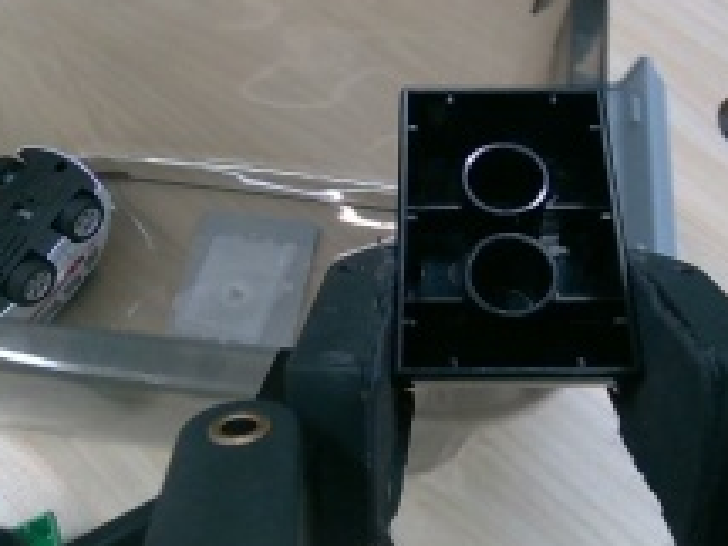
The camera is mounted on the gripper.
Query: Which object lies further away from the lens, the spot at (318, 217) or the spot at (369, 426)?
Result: spot at (318, 217)
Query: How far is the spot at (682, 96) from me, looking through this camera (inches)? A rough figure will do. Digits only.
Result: 14
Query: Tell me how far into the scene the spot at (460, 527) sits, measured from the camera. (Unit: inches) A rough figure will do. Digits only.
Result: 10
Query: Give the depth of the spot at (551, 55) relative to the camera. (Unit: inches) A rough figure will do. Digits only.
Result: 9
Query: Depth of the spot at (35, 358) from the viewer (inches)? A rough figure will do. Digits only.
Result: 6
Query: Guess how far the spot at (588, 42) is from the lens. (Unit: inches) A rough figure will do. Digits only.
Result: 8
